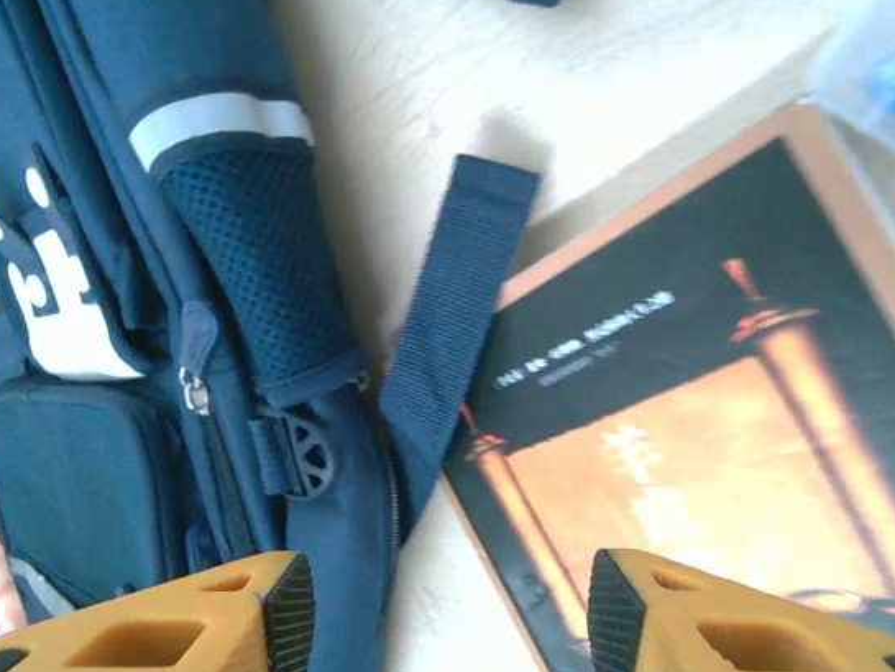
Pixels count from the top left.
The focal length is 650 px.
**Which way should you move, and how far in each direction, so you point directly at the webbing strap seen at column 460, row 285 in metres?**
0.002 right and 0.008 up

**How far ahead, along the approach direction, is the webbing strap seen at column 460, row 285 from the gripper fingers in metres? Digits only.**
0.096

